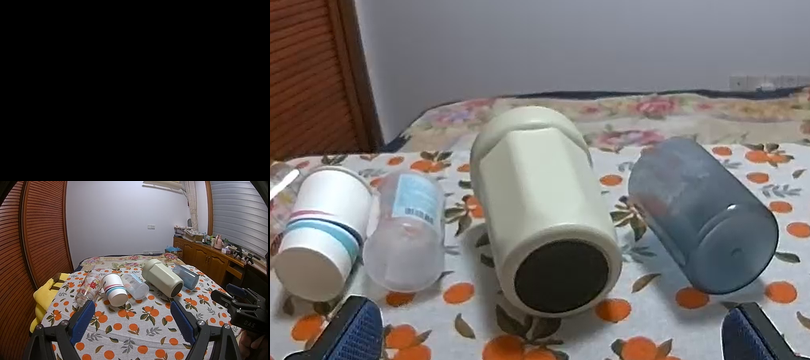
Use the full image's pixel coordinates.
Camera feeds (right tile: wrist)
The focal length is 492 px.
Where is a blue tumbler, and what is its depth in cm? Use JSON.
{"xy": [705, 224], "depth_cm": 26.4}
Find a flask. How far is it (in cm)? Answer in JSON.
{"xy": [546, 212], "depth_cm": 25.7}
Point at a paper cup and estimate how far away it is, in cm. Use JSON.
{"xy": [323, 232], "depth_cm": 30.0}
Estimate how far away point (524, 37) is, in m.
2.253
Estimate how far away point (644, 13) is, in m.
2.114
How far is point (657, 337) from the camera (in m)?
0.256
